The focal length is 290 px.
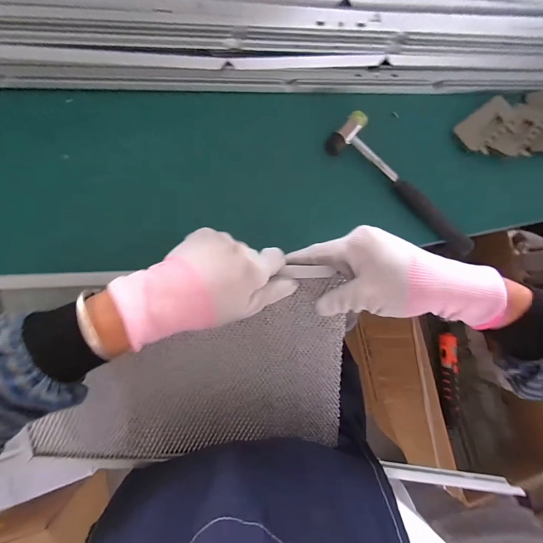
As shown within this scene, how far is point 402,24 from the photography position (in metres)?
0.36

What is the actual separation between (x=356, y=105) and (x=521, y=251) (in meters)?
0.67

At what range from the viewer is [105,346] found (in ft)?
0.68

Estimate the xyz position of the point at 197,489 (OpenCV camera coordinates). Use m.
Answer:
(-0.051, 0.149, 0.198)

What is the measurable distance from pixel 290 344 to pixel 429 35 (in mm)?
441

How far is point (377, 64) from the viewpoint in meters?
0.38

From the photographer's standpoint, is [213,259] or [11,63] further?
[11,63]

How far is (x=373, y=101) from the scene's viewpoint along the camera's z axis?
0.39m

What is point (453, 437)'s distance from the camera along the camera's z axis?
672 mm

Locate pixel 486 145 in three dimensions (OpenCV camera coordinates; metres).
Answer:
(0.300, -0.177, 0.406)

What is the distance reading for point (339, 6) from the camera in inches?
13.36

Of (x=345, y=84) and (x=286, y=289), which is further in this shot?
(x=345, y=84)

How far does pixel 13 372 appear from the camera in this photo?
0.18 m

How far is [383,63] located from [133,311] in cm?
42.8

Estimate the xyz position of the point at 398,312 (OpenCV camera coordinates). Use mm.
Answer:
(100, 32, 228)

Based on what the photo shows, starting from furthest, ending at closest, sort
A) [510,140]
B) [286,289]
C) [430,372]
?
[430,372] > [510,140] > [286,289]

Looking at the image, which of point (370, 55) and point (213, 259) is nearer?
point (213, 259)

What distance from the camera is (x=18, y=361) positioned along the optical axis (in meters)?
0.19

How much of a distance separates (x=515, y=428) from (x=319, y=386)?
68.5 centimetres

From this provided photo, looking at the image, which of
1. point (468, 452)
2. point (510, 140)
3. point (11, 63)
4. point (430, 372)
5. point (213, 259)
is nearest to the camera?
point (213, 259)

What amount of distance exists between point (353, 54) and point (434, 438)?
72.6cm

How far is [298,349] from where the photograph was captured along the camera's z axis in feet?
1.02

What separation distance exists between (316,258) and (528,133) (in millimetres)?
385
